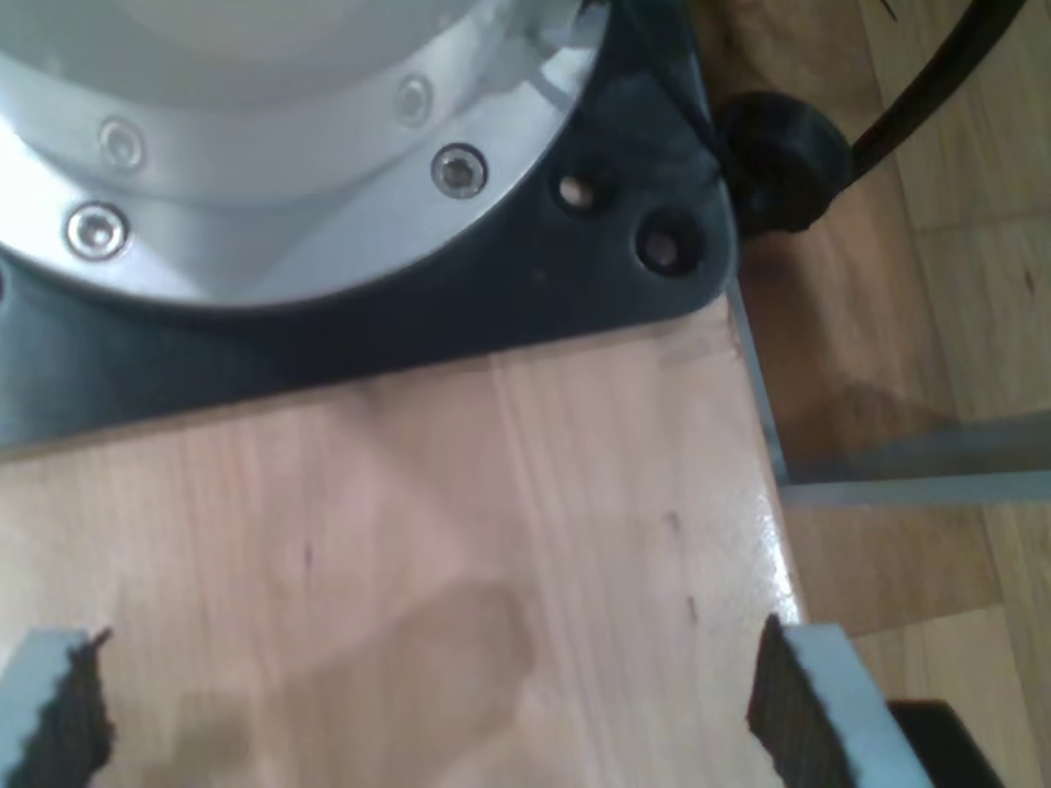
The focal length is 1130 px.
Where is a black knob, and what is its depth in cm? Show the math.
Position in the image: (782, 157)
Edges: (773, 92), (804, 228)
Span in the image = sqrt((804 - 773)^2 + (228 - 92)^2) = 139 px
Physical span ≈ 2.5 cm
Depth = focal length * physical span / span in the image = 1130 * 2.5 / 139 = 20.3 cm
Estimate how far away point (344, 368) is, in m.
0.163
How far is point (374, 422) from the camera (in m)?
0.184
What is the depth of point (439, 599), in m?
0.182
